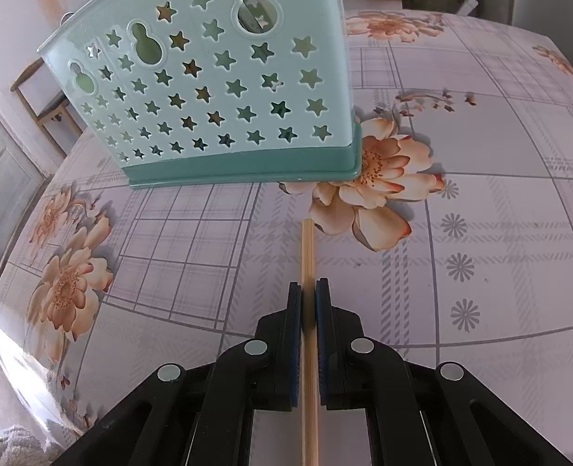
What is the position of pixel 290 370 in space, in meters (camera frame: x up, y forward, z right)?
(-0.038, 0.072, 0.001)

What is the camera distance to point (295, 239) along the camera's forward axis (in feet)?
0.493

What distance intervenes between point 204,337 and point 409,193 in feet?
0.440

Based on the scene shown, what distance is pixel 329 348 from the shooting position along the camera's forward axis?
78mm

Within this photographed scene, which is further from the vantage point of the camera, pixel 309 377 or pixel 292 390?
pixel 309 377

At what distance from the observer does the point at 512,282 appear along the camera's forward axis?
0.105 metres

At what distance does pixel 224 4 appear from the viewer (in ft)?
0.281

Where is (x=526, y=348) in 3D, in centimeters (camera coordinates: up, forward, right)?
(-5.5, 8.7, 10.7)

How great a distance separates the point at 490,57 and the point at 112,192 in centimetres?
41.7

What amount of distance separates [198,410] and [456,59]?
34.4 cm

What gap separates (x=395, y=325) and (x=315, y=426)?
0.056 m

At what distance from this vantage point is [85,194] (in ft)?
0.776

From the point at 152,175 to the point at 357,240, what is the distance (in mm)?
155

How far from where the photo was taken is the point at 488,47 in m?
0.228

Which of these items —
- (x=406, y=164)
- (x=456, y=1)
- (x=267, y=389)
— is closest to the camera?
(x=267, y=389)

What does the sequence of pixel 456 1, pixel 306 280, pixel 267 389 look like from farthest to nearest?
pixel 456 1 → pixel 306 280 → pixel 267 389

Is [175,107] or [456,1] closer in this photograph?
[175,107]

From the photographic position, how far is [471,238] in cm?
12.4

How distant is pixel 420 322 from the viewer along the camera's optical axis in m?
0.111

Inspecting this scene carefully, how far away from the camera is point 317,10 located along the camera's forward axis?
84 millimetres

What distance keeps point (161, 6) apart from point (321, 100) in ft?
0.294

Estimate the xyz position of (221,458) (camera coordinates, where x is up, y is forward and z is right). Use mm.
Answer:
(-45, 43, -14)
